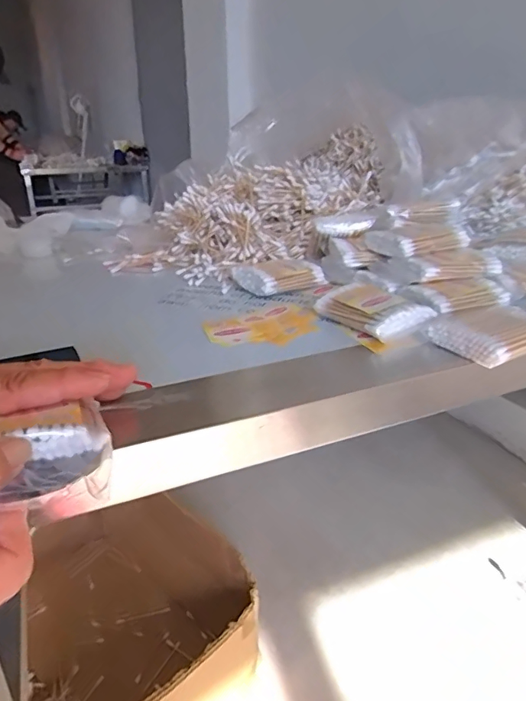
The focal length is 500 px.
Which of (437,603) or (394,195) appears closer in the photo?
(394,195)

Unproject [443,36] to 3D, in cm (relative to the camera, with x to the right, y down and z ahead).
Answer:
(21.2, -37.0, 58.9)

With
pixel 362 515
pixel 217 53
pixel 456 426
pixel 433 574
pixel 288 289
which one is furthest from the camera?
pixel 217 53

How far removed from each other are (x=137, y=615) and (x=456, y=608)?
439 millimetres

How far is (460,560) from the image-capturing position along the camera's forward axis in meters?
0.76

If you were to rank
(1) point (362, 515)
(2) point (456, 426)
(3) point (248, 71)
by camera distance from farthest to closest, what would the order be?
(3) point (248, 71), (2) point (456, 426), (1) point (362, 515)

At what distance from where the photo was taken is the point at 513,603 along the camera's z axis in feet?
2.30

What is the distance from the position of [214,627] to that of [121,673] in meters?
0.12

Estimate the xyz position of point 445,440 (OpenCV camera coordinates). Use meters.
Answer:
(0.371, 0.184, 1.019)

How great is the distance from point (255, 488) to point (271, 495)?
0.096 feet

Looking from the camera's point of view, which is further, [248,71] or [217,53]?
[217,53]

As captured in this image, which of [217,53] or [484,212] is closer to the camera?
[484,212]

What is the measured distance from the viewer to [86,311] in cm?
64.8

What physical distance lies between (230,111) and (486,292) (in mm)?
1542

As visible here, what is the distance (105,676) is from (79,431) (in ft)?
1.76

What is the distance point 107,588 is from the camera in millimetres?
708

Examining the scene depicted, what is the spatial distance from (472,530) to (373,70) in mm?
766

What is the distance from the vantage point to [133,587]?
713 millimetres

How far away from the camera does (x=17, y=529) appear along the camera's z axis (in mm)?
187

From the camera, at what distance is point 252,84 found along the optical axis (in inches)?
59.76

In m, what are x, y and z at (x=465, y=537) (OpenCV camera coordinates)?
(0.326, 0.300, 0.803)

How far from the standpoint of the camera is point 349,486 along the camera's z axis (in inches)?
35.01

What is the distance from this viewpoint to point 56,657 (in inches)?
24.11
